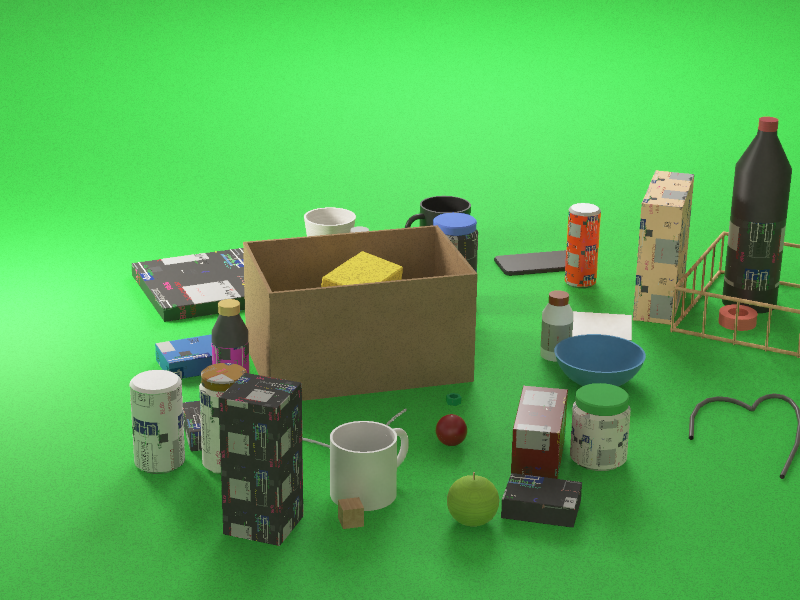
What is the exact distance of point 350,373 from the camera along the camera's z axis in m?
2.308

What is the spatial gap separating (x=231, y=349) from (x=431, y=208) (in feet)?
2.329

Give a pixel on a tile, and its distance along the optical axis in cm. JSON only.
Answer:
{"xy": [602, 324], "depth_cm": 255.3}

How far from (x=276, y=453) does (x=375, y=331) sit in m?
0.429

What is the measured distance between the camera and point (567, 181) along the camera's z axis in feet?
10.452

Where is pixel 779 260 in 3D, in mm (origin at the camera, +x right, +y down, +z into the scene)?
(605, -63, 2587)

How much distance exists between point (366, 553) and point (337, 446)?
0.478 ft

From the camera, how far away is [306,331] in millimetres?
2263

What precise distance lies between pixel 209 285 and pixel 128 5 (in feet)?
6.834

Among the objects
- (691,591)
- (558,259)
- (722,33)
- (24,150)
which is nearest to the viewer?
(691,591)

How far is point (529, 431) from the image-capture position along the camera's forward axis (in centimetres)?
207.2

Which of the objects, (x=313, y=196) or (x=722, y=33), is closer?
(x=313, y=196)

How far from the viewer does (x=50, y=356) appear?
7.963 ft

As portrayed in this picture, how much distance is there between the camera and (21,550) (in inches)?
76.19

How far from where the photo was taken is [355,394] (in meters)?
2.323

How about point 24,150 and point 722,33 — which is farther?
point 722,33

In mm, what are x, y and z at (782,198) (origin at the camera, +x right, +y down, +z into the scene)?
(598, -159, 2537)

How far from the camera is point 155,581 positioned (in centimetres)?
187.8
